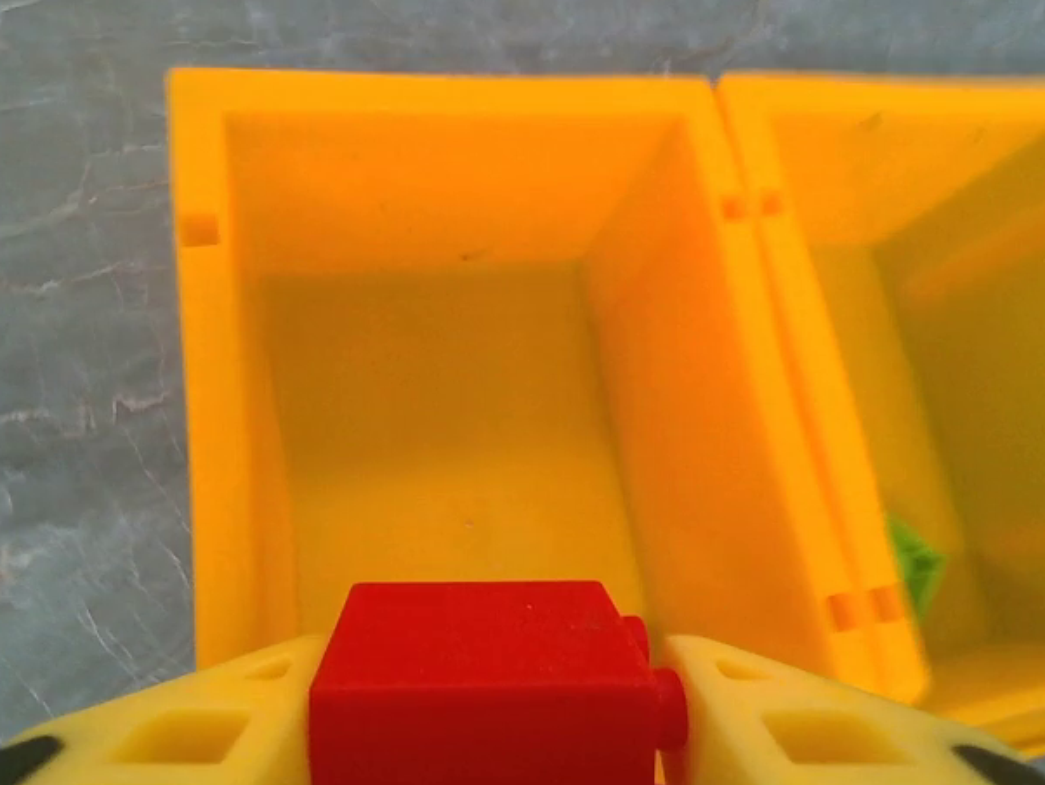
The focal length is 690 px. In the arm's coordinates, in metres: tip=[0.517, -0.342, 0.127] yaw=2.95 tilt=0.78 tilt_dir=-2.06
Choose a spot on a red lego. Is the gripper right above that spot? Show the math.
Red lego: at (476, 705)
Spot straight below the gripper: (501, 669)
Gap right in the image ≈ -0.009 m
Gap up in the image ≈ -0.002 m
Image right, in the arm's axes = (cos(yaw), sin(yaw)) = (cos(2.95), sin(2.95)) = (-0.982, 0.190)
Image up, in the arm's axes = (-sin(yaw), cos(yaw)) = (-0.190, -0.982)
Move = gap right × image right + gap up × image up = -0.009 × (-0.982, 0.190) + (-0.002) × (-0.190, -0.982) = (0.009, 0.000) m
New position = tip + move = (0.517, -0.342) + (0.009, 0.000) = (0.526, -0.342) m
Length of the move = √(0.009² + 0.000²) = 0.009 m
Lined up (within 0.02 m)? 0.009 < 0.02, so yes
